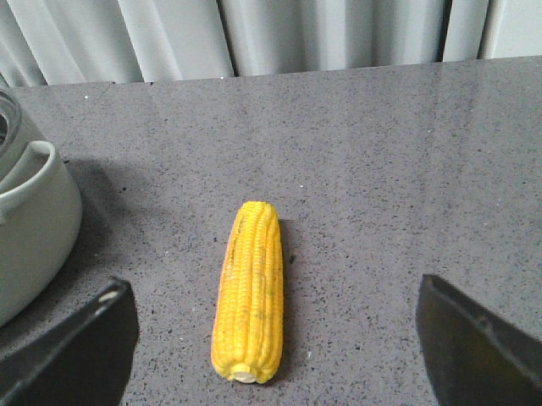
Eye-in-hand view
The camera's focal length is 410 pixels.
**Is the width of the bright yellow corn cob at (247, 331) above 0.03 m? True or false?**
True

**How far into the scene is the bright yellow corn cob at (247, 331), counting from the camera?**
Roughly 27.7 cm

